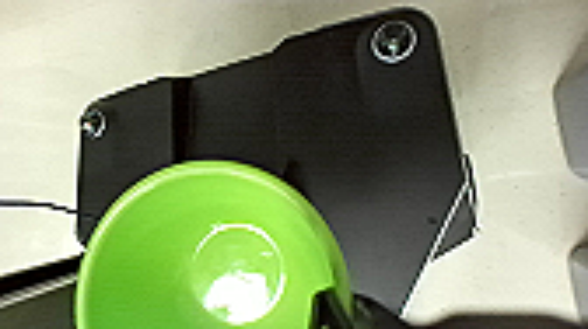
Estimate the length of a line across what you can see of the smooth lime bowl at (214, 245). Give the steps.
True span: about 12.3 cm
Edges: (89, 245), (337, 245)
Apparent span = 337 - 89 = 248 px
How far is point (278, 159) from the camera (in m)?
0.470
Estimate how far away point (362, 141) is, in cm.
40.9
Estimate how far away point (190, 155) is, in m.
0.551
